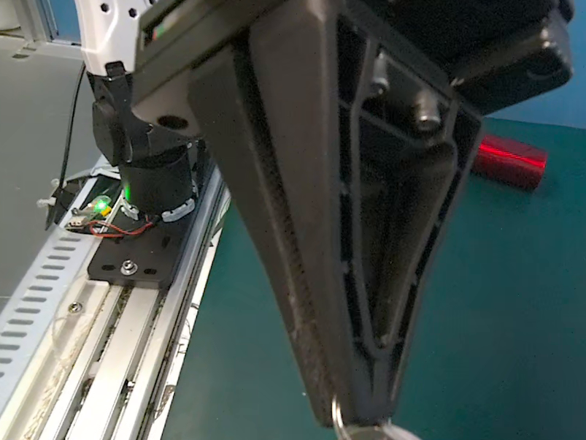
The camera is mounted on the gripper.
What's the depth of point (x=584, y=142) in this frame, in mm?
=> 644 millimetres, roughly.
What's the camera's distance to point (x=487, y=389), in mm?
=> Maybe 378 millimetres.
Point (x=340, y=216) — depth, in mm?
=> It's about 103 millimetres away.
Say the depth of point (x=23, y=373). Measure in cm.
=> 39.3 centimetres, roughly.
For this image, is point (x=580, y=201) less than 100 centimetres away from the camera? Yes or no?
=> yes
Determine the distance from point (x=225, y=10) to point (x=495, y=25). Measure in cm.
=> Estimated: 6.0 centimetres.
